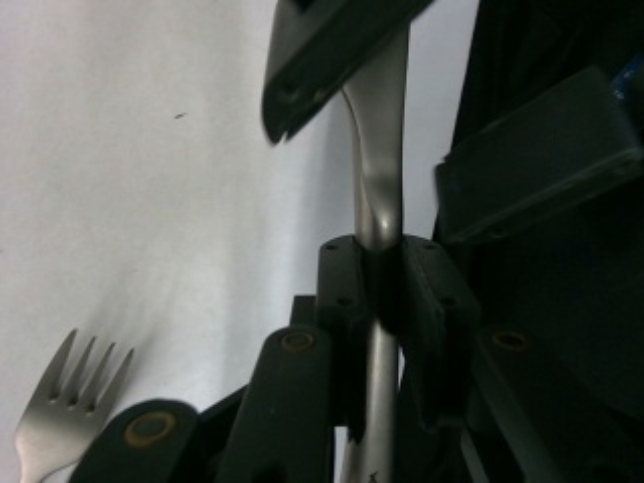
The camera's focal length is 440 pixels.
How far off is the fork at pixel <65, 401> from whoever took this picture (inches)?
5.7 in
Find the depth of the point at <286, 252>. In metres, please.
0.158 m
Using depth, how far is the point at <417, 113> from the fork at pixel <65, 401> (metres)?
0.157 m
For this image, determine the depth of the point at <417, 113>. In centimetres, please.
16.2 cm
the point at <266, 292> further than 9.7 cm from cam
Yes
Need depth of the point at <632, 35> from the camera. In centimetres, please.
19.8 cm
